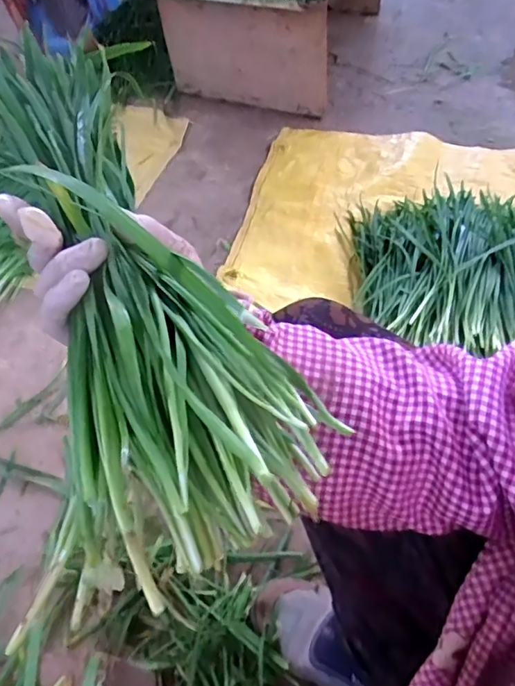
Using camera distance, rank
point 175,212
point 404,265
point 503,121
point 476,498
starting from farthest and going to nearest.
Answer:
point 503,121 → point 175,212 → point 404,265 → point 476,498

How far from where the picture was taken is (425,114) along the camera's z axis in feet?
3.972

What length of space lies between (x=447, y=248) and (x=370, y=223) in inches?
7.06

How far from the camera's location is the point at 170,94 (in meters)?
1.249

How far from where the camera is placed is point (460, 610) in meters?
0.369

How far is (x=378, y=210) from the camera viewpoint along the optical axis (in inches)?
38.89

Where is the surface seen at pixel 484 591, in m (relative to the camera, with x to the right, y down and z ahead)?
(0.151, 0.164, 0.363)

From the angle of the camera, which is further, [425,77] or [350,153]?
[425,77]

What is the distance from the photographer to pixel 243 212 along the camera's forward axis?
40.92 inches

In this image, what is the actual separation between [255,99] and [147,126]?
259 millimetres

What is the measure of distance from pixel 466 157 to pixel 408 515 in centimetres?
95.5

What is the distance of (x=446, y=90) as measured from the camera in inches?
50.54

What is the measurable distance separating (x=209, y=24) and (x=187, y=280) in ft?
3.310

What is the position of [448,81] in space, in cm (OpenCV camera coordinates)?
(49.1, -67.1, 130.0)

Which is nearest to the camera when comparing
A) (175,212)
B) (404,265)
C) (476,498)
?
(476,498)

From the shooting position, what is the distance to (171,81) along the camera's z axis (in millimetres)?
1223

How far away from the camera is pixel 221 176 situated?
1091 mm

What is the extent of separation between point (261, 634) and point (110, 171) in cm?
51.0

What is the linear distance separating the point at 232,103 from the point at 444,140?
0.499m

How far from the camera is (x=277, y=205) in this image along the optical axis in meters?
1.009

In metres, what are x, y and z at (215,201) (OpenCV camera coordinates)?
(-0.086, -0.290, 1.055)

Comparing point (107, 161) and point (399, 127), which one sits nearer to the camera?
point (107, 161)

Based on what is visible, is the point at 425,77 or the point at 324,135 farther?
the point at 425,77
